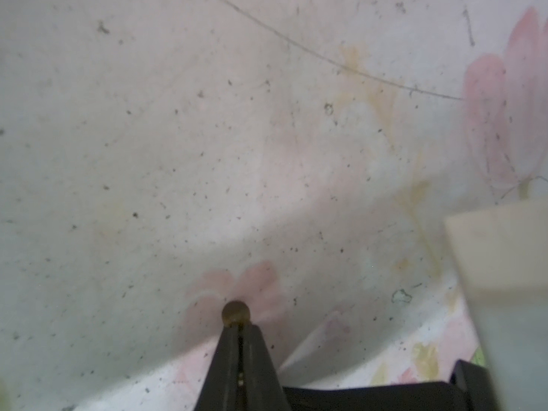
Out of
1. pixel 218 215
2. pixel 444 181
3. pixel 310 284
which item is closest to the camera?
pixel 218 215

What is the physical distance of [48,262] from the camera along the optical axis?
0.069 m

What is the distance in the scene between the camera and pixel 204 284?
9.6 cm

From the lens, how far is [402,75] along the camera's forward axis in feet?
0.393

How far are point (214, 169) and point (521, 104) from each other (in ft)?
0.626

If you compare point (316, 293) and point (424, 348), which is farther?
point (424, 348)

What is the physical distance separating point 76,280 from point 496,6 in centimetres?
21.7

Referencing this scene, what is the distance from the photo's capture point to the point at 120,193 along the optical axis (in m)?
0.074

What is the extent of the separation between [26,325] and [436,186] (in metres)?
0.187

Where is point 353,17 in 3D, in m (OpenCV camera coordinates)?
(0.030, -0.068, 0.101)

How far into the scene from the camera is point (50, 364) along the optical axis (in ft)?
0.248

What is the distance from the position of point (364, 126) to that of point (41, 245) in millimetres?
126

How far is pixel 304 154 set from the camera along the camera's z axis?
105 mm

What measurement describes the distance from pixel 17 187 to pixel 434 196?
0.182 metres

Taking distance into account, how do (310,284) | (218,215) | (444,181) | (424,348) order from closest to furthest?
(218,215) → (310,284) → (444,181) → (424,348)

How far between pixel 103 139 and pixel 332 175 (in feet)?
0.289

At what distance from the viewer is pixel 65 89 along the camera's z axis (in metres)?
0.062

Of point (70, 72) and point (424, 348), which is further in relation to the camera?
point (424, 348)

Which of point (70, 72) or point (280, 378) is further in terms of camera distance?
point (280, 378)

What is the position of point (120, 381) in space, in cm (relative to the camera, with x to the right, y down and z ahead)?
(-5.7, 6.2, 8.9)

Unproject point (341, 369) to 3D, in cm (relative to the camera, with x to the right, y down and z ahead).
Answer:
(3.6, 8.6, 15.0)

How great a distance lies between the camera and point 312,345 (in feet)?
0.439

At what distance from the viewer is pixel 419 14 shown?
0.116 meters
